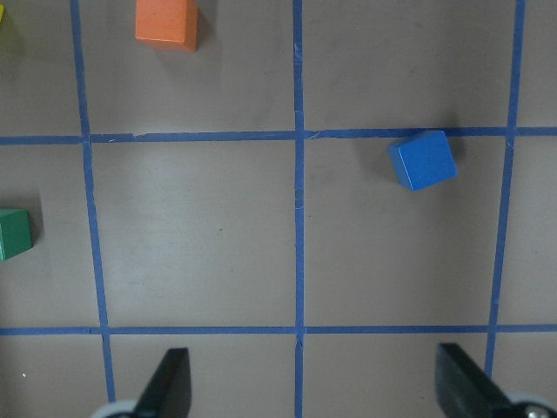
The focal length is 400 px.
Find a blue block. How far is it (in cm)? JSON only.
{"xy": [422, 160], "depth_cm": 40.6}
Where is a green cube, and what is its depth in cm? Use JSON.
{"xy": [14, 219], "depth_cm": 45.6}
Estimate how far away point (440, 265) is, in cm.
48.0
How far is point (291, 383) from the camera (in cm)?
51.2
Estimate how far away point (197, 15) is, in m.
0.43
